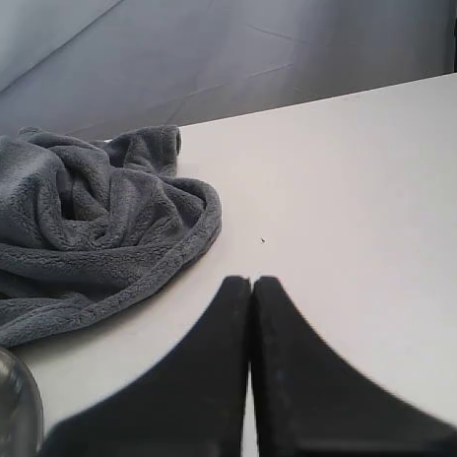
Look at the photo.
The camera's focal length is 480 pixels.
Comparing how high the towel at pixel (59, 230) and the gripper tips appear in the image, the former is higher.
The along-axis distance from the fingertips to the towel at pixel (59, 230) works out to 0.23m.
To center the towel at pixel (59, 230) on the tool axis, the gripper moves 0.14m to the left and 0.07m down.
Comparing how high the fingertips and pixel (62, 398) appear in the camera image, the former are higher.
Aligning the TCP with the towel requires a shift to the left.
